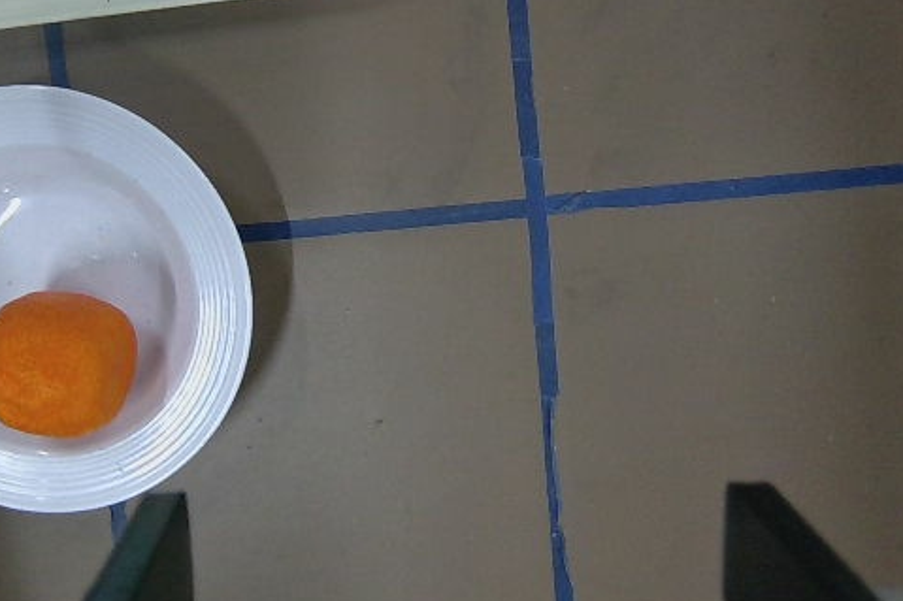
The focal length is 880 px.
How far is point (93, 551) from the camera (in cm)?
49.9
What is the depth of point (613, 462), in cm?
47.1
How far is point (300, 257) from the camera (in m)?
0.470
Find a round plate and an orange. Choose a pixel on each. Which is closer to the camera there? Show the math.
Round plate: at (12, 191), depth: about 46.2 cm
Orange: at (57, 349), depth: about 41.5 cm
Depths: 41.5 < 46.2
Closer to the camera: orange
